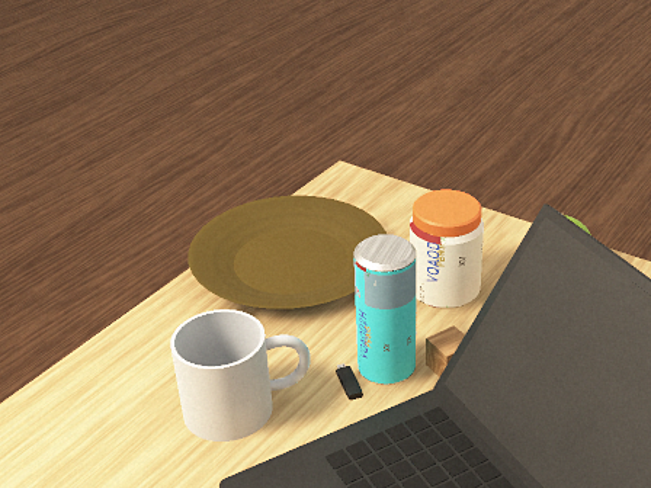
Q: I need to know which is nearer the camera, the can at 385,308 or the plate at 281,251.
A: can
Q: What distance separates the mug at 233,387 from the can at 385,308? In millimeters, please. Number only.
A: 142
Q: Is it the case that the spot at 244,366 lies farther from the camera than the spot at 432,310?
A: Nope.
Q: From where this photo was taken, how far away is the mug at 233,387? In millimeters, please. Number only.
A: 812
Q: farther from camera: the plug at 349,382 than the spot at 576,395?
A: Yep.
